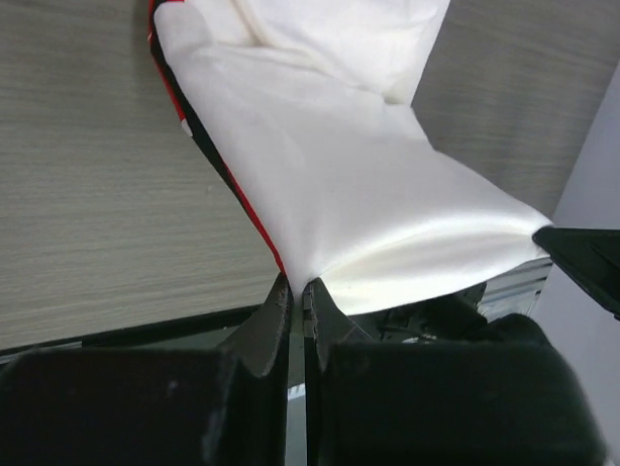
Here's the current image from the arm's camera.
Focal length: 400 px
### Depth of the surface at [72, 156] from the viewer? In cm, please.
25.5 centimeters

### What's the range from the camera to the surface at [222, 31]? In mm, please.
260 millimeters

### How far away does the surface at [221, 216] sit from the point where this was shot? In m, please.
0.330 meters

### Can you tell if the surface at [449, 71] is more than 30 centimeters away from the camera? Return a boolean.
true

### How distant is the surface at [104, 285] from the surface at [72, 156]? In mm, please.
101 millimeters

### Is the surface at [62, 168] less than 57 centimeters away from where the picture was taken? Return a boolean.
true

